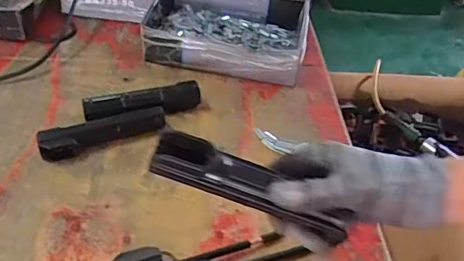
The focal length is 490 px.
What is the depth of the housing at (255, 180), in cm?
35.9
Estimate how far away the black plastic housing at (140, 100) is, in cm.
65.4
